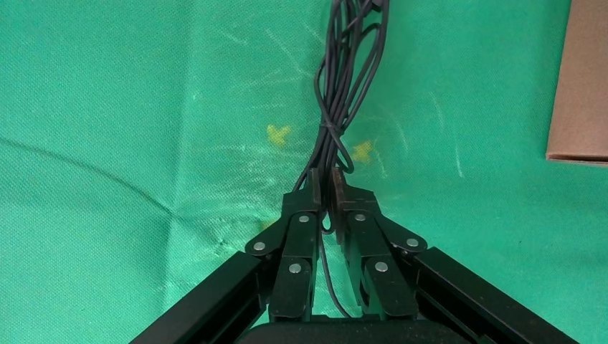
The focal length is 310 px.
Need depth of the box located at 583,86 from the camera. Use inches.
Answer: 7.9
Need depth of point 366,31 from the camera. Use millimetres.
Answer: 185
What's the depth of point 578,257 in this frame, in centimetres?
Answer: 23.9
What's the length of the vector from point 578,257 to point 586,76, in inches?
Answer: 5.4
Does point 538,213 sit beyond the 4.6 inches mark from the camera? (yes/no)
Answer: Yes.
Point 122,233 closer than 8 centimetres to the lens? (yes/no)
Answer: No.
